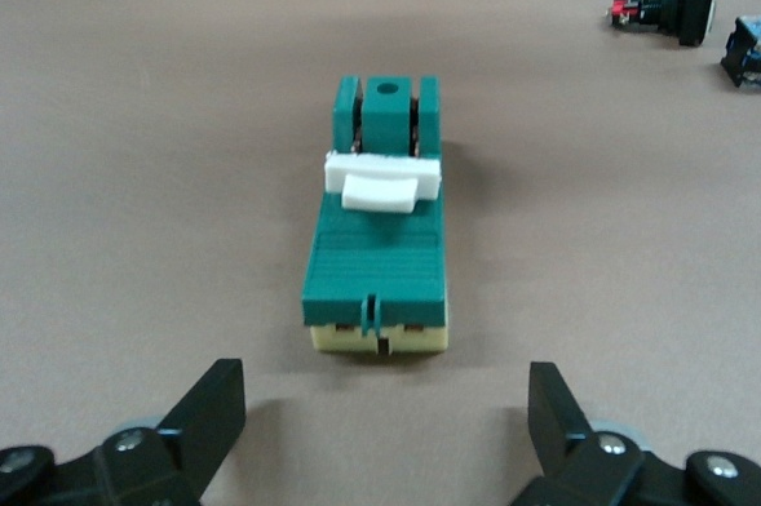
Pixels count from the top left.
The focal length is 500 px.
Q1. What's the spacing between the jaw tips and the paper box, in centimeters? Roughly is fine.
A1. no paper box visible

Q2. Locate the white lever with one point.
A2. 377,181

